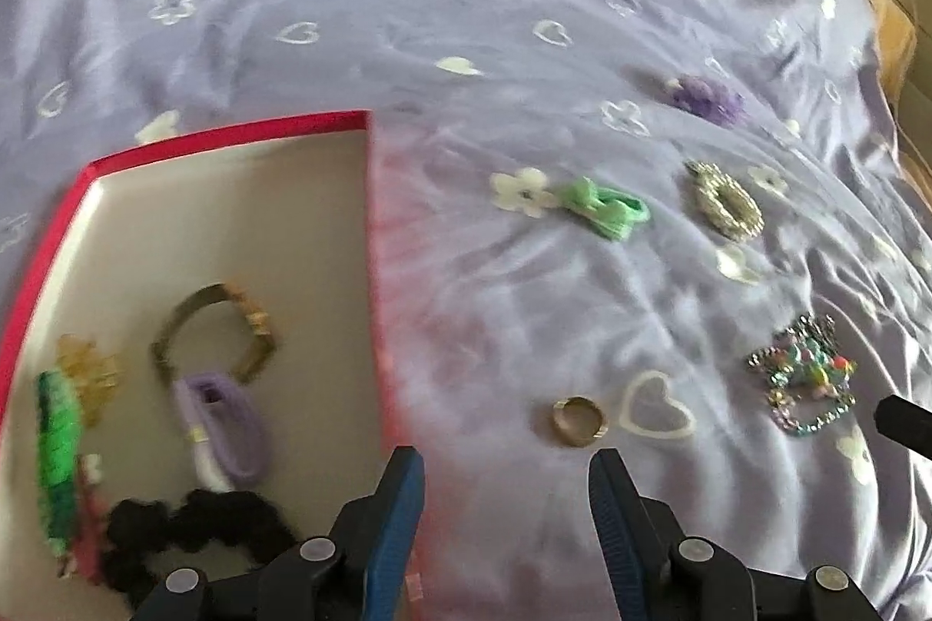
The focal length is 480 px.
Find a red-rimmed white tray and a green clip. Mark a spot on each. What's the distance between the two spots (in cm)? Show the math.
Red-rimmed white tray: pixel (260, 207), depth ≈ 24.0 cm
Green clip: pixel (611, 210), depth ≈ 26.5 cm
Offset across the image ≈ 20.2 cm
Depth offset = 26.5 − 24.0 = 2.5 cm
Distance = √(offset across the image² + depth offset²) = √(20.2² + 2.5²) = 20.4 cm
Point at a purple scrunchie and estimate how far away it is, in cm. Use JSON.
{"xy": [701, 96], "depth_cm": 38.9}
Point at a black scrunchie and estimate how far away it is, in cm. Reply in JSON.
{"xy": [141, 530], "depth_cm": 12.4}
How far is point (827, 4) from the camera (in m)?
0.468
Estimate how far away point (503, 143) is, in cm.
30.1
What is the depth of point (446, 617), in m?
0.148
